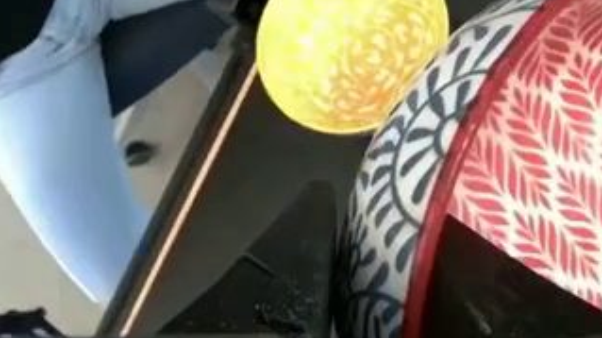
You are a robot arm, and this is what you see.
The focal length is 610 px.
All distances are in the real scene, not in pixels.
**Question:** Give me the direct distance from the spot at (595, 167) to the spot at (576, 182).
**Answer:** 0.6cm

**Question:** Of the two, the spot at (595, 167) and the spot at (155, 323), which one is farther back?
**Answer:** The spot at (155, 323)

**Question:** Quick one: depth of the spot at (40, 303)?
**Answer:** 148.3cm

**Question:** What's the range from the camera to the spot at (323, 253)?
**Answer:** 7.9cm

